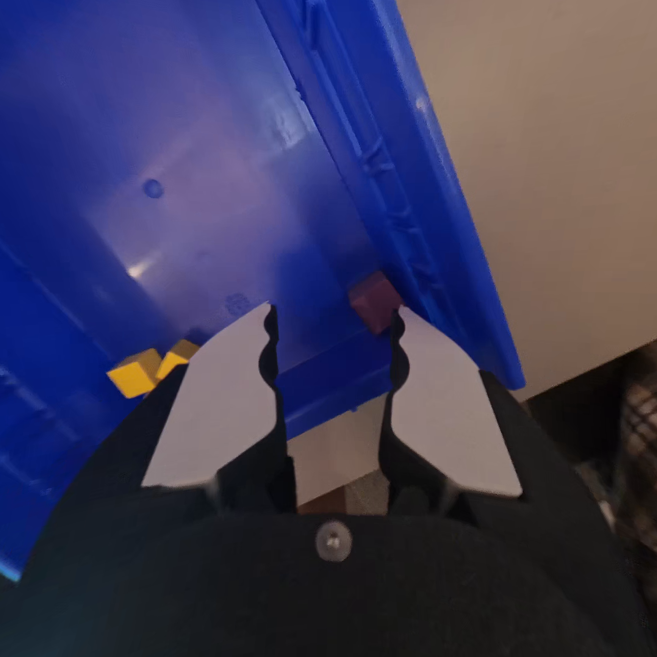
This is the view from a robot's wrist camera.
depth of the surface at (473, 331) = 11.2 centimeters.
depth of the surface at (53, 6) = 14.1 centimeters.
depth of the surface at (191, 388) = 8.3 centimeters.
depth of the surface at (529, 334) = 21.0 centimeters.
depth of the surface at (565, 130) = 16.4 centimeters.
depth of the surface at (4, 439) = 14.2 centimeters.
